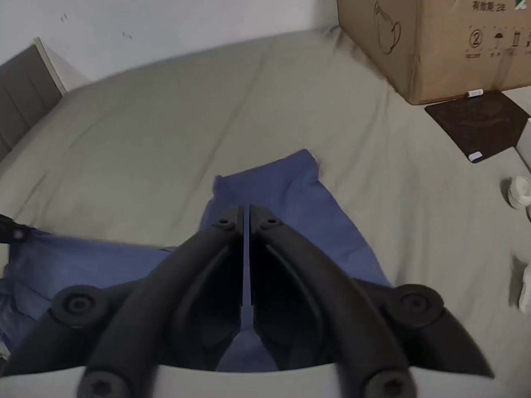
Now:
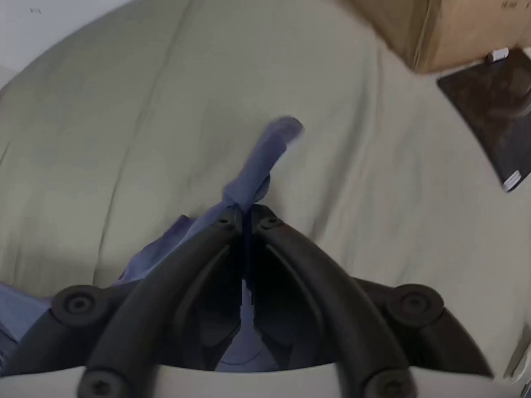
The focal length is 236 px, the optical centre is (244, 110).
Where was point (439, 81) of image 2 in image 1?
[426, 107]
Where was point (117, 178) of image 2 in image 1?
[217, 147]
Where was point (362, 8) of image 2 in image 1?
[381, 69]
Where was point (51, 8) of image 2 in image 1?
[141, 39]
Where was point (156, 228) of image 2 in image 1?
[247, 171]
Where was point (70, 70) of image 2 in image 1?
[160, 87]
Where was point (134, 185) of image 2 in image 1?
[231, 150]
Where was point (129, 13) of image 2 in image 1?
[212, 58]
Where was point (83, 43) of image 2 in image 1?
[170, 72]
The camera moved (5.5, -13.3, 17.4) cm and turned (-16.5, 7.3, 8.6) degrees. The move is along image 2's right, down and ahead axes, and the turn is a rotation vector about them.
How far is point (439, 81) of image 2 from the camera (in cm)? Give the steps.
Match in image 1: (426, 107)
Lens distortion: too large to triangulate
Estimated depth ≈ 23.3 cm
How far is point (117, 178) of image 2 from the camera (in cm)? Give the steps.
Match in image 1: (217, 147)
Lens distortion: too large to triangulate
Estimated depth ≈ 26.7 cm
